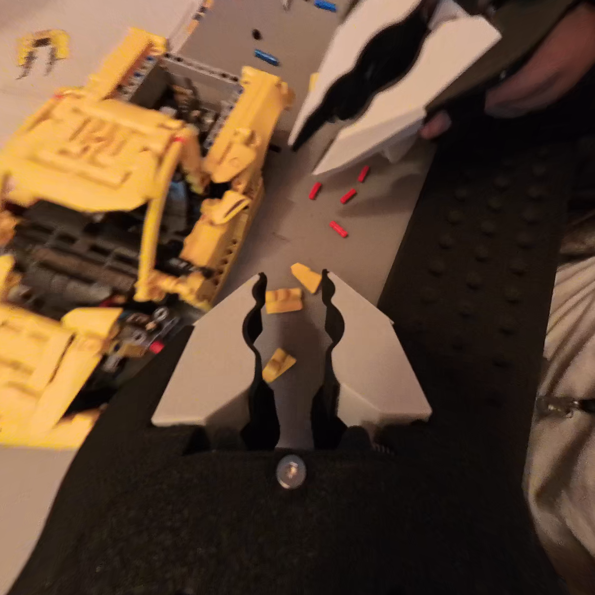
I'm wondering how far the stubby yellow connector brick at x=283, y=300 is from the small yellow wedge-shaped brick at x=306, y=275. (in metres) 0.024 m.
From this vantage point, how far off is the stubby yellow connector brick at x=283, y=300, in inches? 6.7 in.
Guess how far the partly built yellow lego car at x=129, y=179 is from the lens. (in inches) 4.4 in.
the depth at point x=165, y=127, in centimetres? 12.4 cm.
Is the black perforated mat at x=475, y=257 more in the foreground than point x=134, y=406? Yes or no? No.
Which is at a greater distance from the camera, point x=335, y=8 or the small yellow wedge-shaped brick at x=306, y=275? Point x=335, y=8.
